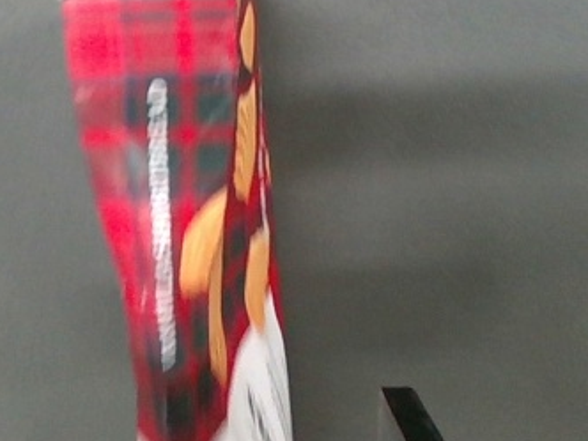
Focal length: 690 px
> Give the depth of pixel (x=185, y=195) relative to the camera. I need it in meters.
Around 0.158 meters.
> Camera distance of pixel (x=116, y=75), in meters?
It's 0.147 meters away.
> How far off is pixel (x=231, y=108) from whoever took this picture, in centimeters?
Estimated at 16.1 centimeters.
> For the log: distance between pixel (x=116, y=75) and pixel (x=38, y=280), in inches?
Straight line: 6.1 inches.
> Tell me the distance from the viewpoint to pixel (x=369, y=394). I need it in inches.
Close to 11.8 inches.
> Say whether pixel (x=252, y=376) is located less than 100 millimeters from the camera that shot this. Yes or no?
no
